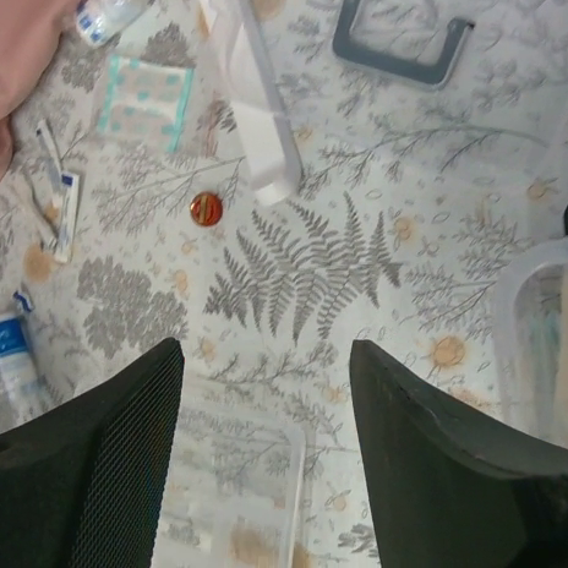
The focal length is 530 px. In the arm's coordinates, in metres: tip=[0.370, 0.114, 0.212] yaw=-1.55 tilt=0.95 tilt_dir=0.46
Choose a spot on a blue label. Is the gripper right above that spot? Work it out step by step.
Blue label: at (6, 340)
Going straight down, the gripper lands at: (439, 295)
Offset right in the picture ≈ -0.392 m
Offset up in the picture ≈ -0.056 m
Picture right, in the arm's axes = (cos(yaw), sin(yaw)) = (cos(-1.55), sin(-1.55)) = (0.021, -1.000)
Picture up, in the arm's axes = (-sin(yaw), cos(yaw)) = (1.000, 0.021)
Move = offset right × picture right + offset up × picture up = -0.392 × (0.021, -1.000) + (-0.056) × (1.000, 0.021) = (-0.064, 0.391) m
New position = tip + move = (0.370, 0.114) + (-0.064, 0.391) = (0.306, 0.505) m
Length of the move = √((-0.064)² + 0.391²) = 0.396 m
Lined up (within 0.02 m)? 0.396 ≥ 0.02, so no
